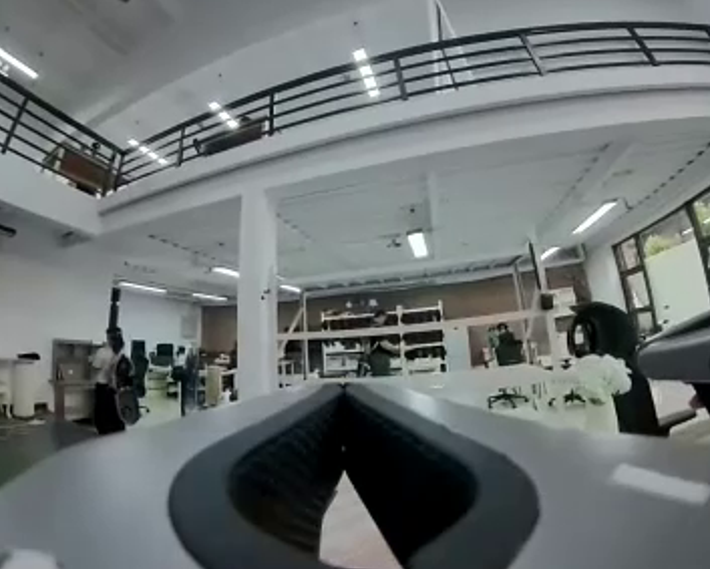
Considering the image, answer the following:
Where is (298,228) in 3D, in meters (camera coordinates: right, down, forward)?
(-0.790, -0.779, 4.127)

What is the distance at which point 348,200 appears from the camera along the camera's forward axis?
11.005 ft

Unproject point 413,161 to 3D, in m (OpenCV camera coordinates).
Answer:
(0.453, -0.931, 2.165)

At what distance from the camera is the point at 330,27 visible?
4.234m

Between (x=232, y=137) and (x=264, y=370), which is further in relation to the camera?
(x=232, y=137)

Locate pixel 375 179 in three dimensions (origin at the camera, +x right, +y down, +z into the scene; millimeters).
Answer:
(170, -863, 2397)

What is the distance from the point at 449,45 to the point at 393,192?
166.0 centimetres

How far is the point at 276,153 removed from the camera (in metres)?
2.355

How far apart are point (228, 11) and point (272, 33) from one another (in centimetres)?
120.6

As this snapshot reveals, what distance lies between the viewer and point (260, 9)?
314.7cm

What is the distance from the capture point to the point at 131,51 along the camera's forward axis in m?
3.815

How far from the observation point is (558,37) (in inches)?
83.12

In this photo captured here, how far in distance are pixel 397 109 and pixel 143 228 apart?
304.0cm

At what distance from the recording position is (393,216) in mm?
3894

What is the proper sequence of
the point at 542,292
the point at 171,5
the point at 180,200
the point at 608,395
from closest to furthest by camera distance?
1. the point at 608,395
2. the point at 542,292
3. the point at 180,200
4. the point at 171,5

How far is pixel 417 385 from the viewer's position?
2345 millimetres

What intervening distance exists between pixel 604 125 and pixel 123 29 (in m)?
7.019

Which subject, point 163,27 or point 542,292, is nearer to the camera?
point 542,292

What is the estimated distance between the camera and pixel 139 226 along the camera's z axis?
2.937m

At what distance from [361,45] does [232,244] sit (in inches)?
174.38

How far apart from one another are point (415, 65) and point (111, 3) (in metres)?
5.242

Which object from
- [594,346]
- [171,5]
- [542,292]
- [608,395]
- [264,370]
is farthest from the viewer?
[171,5]

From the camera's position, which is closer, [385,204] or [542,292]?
[542,292]
